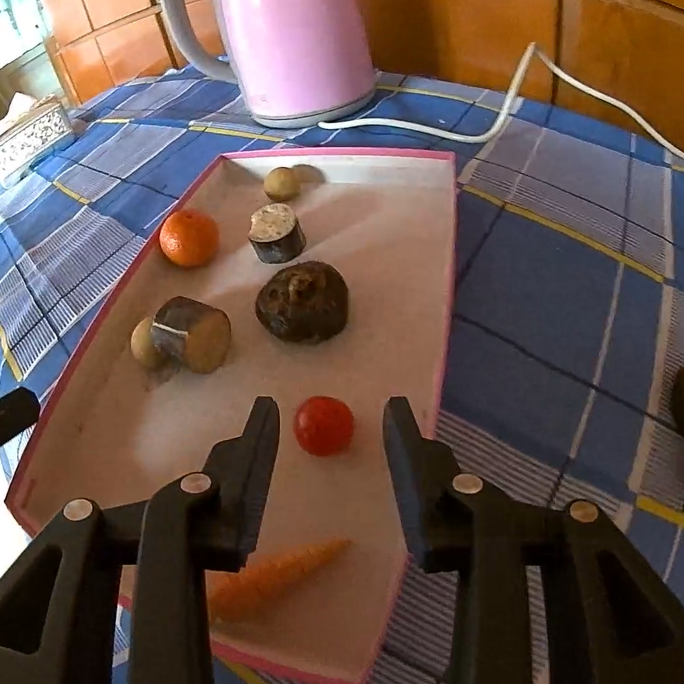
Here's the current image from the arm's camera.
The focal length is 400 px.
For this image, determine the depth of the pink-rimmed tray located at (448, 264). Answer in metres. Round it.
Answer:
It's about 0.19 m away.
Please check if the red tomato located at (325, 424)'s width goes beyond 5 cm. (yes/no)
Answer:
No
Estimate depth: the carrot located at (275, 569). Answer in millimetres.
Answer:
124 mm from the camera.
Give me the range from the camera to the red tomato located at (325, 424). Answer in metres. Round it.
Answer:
That's 0.15 m.
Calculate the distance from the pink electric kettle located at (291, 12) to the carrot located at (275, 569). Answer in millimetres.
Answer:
Estimated: 399 mm.
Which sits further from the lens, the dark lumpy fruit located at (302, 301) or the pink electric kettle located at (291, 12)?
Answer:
My answer is the pink electric kettle.
